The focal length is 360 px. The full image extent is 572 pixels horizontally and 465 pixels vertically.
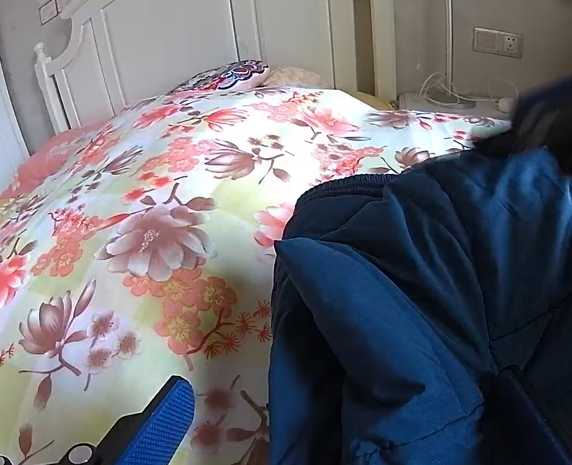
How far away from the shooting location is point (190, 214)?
27.0cm

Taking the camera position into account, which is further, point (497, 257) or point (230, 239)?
point (230, 239)

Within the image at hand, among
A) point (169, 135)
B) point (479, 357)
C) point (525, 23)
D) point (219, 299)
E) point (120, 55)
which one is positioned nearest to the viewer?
point (479, 357)

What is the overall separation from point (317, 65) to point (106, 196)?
1.005 metres

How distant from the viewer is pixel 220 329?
8.35 inches

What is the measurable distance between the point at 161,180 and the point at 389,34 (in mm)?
997

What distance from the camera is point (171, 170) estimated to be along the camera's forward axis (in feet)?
1.038

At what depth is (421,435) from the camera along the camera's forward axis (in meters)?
0.079

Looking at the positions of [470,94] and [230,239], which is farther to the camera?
[470,94]

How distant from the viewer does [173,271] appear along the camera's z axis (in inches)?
8.97

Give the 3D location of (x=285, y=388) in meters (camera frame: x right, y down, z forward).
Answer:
(-0.001, 0.048, 0.104)

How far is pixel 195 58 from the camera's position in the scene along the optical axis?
1.194 meters

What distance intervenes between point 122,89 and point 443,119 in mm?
1351

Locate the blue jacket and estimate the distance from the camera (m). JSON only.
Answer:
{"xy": [515, 330], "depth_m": 0.100}

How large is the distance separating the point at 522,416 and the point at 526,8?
128.9cm

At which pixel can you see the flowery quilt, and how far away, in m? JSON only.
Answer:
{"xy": [110, 219], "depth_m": 0.270}

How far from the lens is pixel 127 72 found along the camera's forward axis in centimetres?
127.8

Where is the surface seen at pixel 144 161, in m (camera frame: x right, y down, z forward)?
(-0.145, -0.074, 0.341)

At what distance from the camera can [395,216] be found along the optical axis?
0.414 ft
